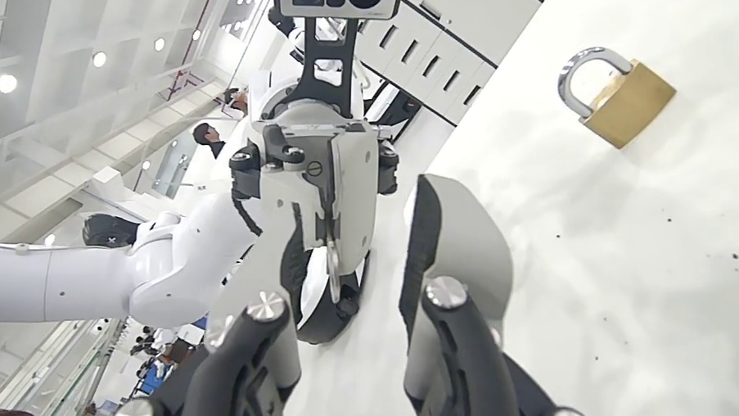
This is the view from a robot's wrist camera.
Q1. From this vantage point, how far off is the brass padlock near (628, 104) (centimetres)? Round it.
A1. roughly 23 centimetres

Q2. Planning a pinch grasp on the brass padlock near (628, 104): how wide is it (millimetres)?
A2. roughly 61 millimetres

